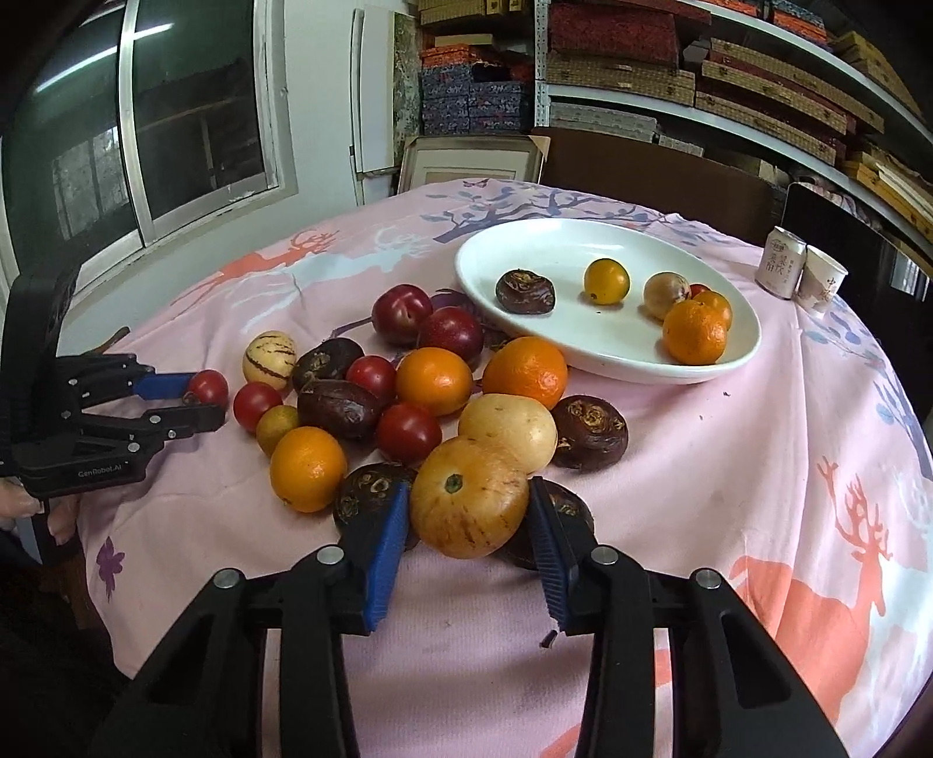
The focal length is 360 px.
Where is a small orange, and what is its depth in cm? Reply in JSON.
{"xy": [529, 367], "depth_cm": 16.6}
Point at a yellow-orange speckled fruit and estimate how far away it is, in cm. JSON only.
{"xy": [270, 356], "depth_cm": 18.8}
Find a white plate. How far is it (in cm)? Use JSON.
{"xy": [607, 340], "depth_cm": 23.3}
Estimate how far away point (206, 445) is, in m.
0.170
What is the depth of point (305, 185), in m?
1.116
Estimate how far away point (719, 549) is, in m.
0.114
